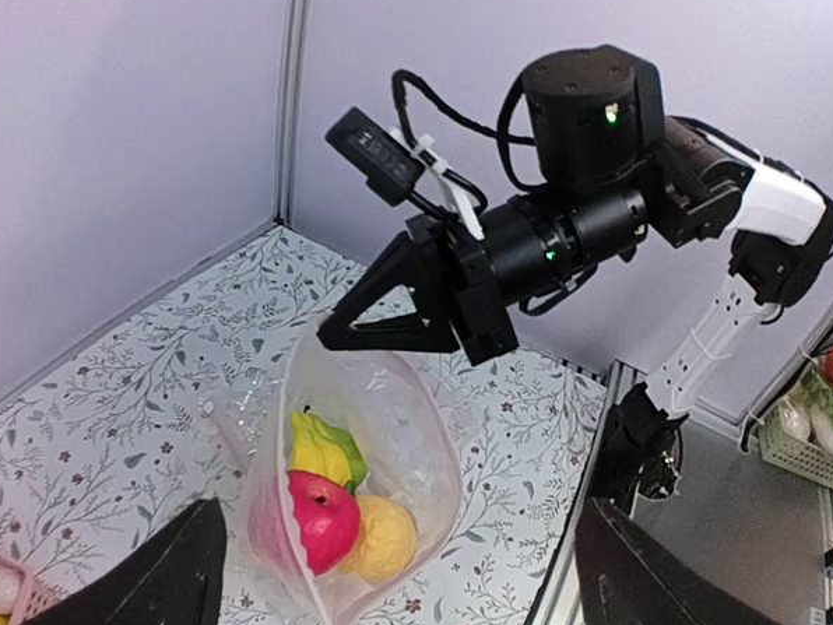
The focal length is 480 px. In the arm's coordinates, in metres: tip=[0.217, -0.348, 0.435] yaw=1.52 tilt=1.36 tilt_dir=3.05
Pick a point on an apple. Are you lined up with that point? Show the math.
Apple: at (327, 513)
Where the gripper would land if lowered vertically: below the picture
Error right in the picture ≈ -0.011 m
Error up in the picture ≈ 0.093 m
Picture right, in the arm's axes = (cos(yaw), sin(yaw)) = (cos(1.52), sin(1.52)) = (0.051, 0.999)
Picture up, in the arm's axes = (-sin(yaw), cos(yaw)) = (-0.999, 0.051)
Move = error right · picture right + error up · picture up = -0.011 · (0.051, 0.999) + 0.093 · (-0.999, 0.051) = (-0.093, -0.006) m
Goal = tip + move = (0.217, -0.348) + (-0.093, -0.006) = (0.124, -0.354) m
Distance to move = √((-0.093)² + (-0.006)²) = 0.093 m
Lined up (within 0.02 m)? 0.093 ≥ 0.02, so no
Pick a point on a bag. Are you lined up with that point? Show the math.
Bag: at (371, 394)
Where the gripper would land if lowered vertically: below the picture
Error right in the picture ≈ 0.008 m
Error up in the picture ≈ 0.156 m
Picture right, in the arm's axes = (cos(yaw), sin(yaw)) = (cos(1.52), sin(1.52)) = (0.051, 0.999)
Picture up, in the arm's axes = (-sin(yaw), cos(yaw)) = (-0.999, 0.051)
Move = error right · picture right + error up · picture up = 0.008 · (0.051, 0.999) + 0.156 · (-0.999, 0.051) = (-0.155, 0.016) m
Goal = tip + move = (0.217, -0.348) + (-0.155, 0.016) = (0.062, -0.332) m
Distance to move = √((-0.155)² + 0.016²) = 0.156 m
Lined up (within 0.02 m)? 0.156 ≥ 0.02, so no
